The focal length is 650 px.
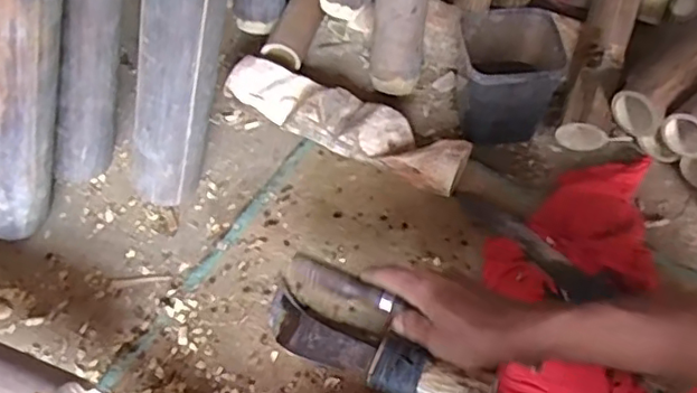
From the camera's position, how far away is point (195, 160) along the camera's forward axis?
0.697 m

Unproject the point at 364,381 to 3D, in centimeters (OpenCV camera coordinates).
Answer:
(1.5, 17.6, 61.2)

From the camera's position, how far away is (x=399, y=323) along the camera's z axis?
0.570m

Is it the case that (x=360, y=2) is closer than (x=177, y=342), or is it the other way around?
(x=177, y=342)

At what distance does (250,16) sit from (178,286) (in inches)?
14.87

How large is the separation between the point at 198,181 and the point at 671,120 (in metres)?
0.522

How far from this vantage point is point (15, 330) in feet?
2.125

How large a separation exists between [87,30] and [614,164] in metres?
0.581

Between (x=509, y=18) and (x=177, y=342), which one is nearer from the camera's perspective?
(x=177, y=342)

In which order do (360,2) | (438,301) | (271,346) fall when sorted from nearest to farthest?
(438,301)
(271,346)
(360,2)

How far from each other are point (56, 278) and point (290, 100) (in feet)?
1.069

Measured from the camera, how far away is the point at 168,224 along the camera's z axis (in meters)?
0.723

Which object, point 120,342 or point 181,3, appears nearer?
point 181,3

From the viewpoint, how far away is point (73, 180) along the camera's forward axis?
0.748 meters

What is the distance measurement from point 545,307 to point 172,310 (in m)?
0.372

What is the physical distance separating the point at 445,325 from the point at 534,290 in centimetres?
15.6

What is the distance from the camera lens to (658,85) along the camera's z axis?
27.45 inches

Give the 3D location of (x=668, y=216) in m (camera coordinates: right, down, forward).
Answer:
(0.360, 0.023, 0.720)

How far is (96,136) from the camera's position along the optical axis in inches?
27.90

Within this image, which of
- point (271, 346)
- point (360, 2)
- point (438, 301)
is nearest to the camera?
point (438, 301)

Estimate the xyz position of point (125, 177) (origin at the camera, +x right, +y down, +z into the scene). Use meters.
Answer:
(-0.260, -0.022, 0.761)

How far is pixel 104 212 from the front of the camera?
73.2 centimetres

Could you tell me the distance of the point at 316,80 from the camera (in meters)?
0.801
